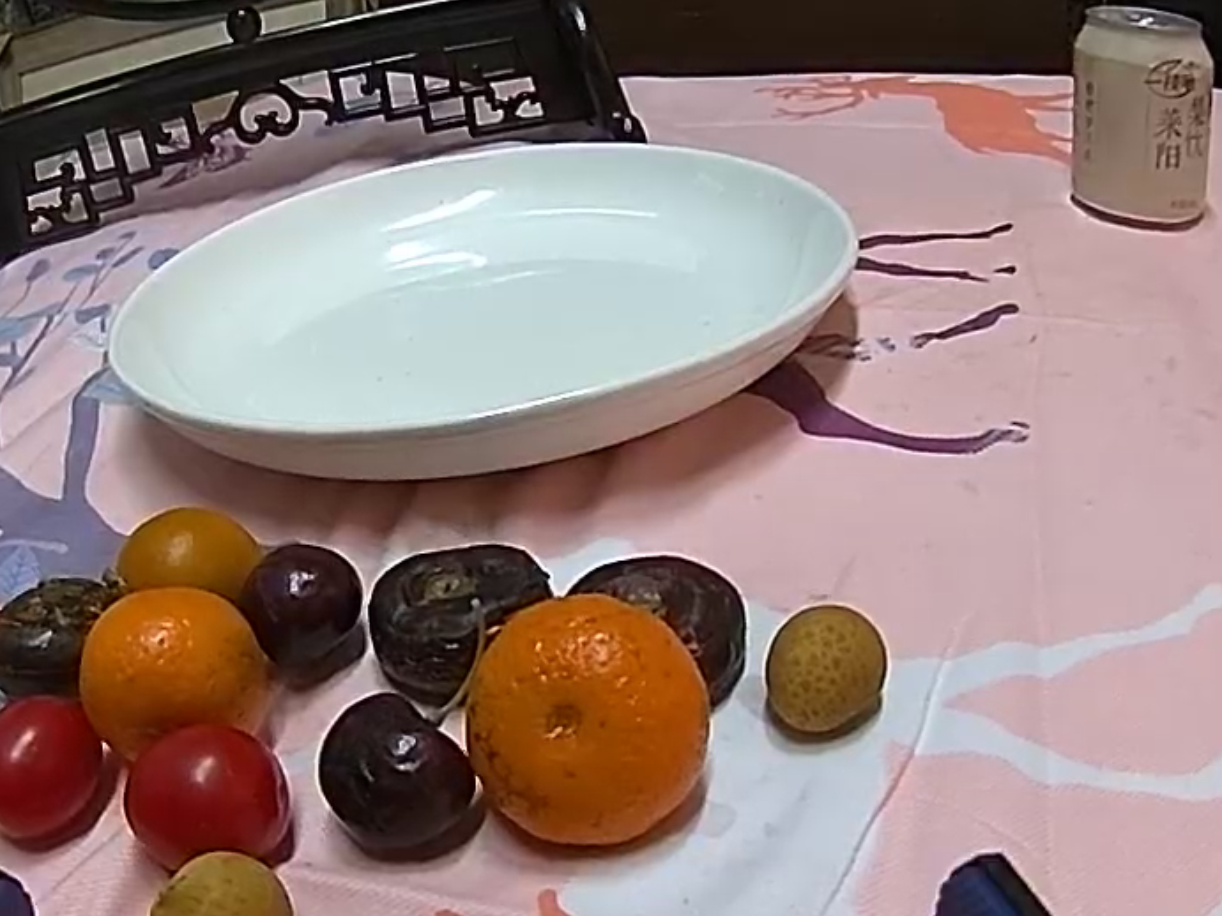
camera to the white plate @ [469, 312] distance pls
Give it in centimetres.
The camera is 39.5 centimetres from the white plate @ [469, 312].
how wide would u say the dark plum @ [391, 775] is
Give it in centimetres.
Close to 3.2 centimetres.
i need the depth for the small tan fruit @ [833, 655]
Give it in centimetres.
About 20.6 centimetres.
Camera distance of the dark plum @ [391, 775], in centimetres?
Estimated at 19.8 centimetres.
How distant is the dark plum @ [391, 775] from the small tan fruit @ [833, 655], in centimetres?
8.8 centimetres or so.
